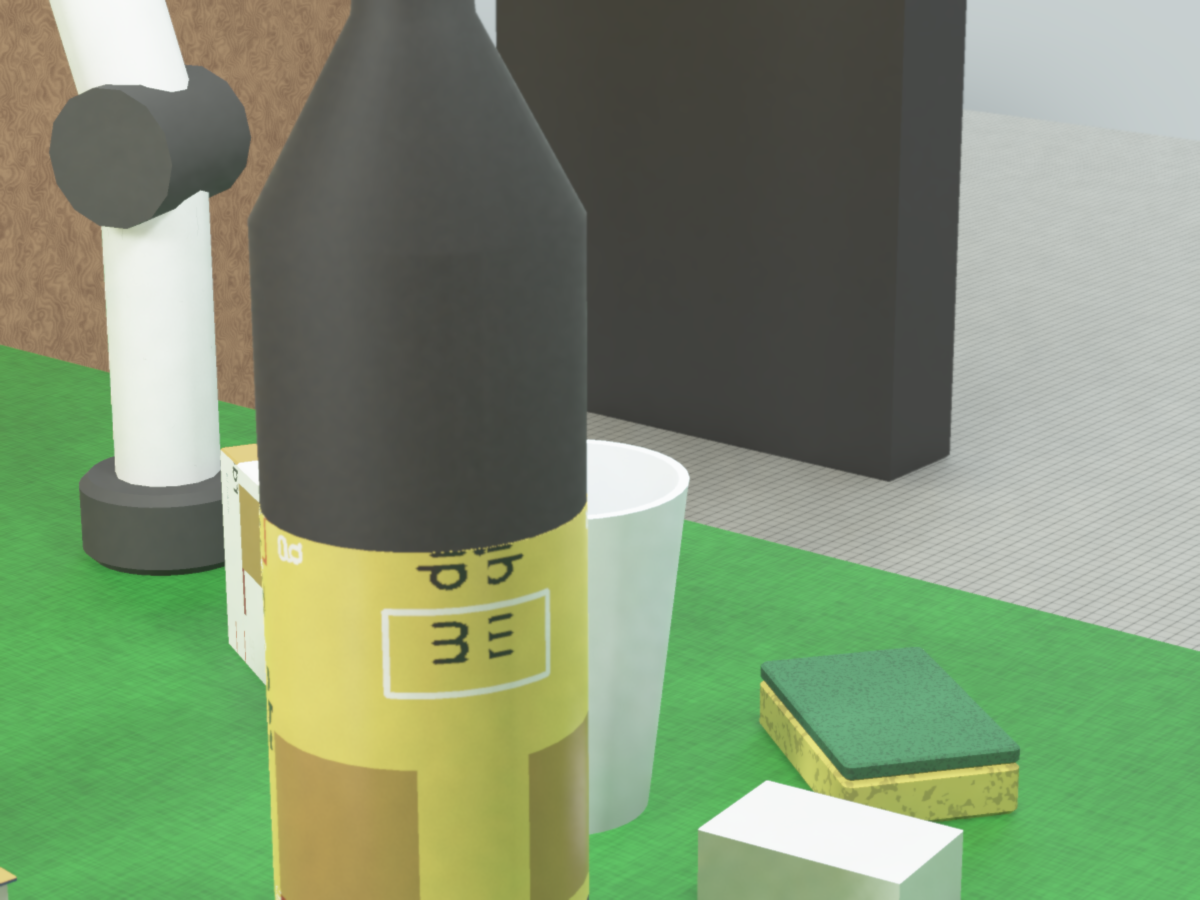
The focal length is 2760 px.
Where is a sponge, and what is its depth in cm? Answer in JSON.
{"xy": [890, 734], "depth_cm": 91.6}
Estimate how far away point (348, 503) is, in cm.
69.8
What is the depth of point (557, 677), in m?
0.73
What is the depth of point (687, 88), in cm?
354.4
